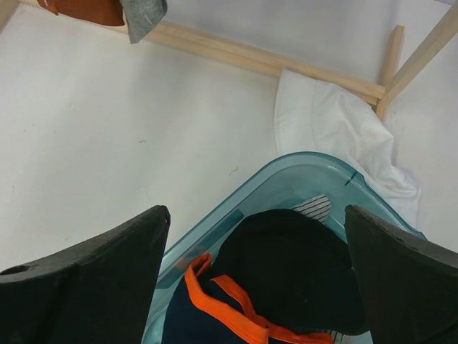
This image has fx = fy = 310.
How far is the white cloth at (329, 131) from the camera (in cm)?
39.2
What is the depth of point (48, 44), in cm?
47.5
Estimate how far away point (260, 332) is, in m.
0.305
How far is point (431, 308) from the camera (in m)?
0.075
